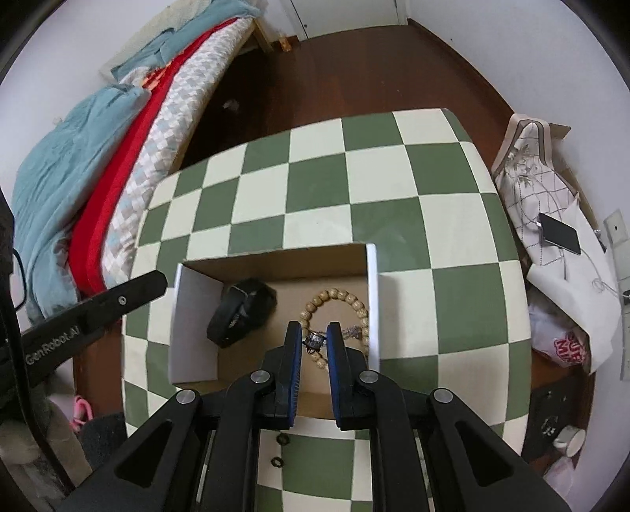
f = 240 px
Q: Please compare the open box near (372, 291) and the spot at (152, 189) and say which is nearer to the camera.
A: The open box near (372, 291) is nearer.
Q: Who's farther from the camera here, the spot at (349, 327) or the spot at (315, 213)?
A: Looks like the spot at (315, 213).
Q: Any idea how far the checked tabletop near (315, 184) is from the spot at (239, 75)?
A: Estimated: 187.3 centimeters.
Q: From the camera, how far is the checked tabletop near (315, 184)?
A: 27.7 centimeters or so.
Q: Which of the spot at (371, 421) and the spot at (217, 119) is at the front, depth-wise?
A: The closer one is the spot at (371, 421).
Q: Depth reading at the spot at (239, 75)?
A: It's about 138.1 centimeters away.
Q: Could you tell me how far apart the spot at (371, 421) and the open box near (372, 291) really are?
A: That's roughly 9.9 centimeters.
